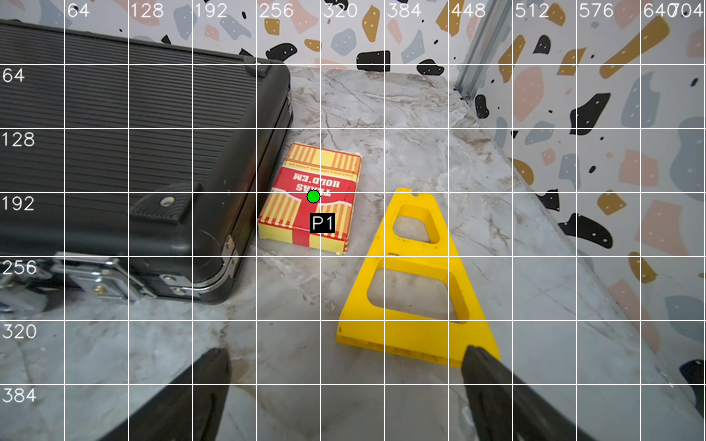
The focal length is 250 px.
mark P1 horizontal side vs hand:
left
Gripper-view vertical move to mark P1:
up
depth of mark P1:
19.6 centimeters
